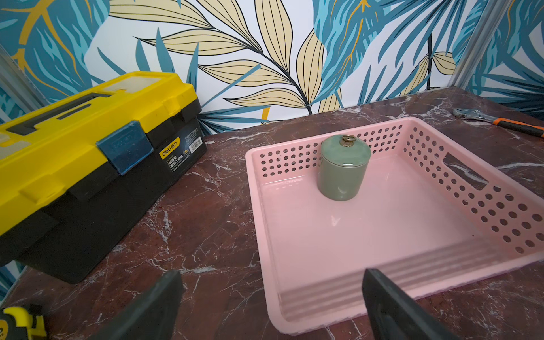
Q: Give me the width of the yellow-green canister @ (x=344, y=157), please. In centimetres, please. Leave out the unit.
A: 7.5
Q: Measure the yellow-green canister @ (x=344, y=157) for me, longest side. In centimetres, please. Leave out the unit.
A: 11.0
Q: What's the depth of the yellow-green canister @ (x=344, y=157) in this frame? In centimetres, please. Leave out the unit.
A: 29.9
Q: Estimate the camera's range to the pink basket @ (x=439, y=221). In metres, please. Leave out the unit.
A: 0.305
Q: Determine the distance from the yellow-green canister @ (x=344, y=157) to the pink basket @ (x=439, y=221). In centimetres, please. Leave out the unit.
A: 18.1
